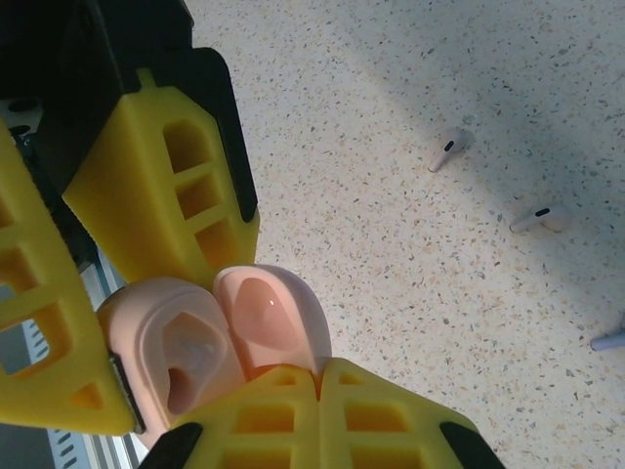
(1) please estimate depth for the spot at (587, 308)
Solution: 216 millimeters
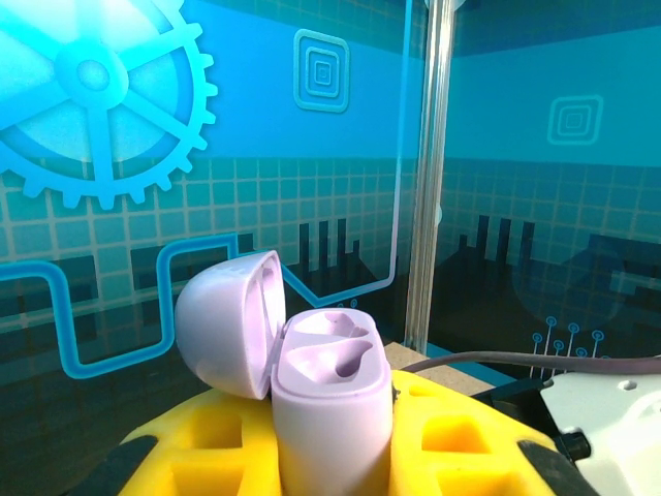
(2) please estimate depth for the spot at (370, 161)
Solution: 747 millimeters
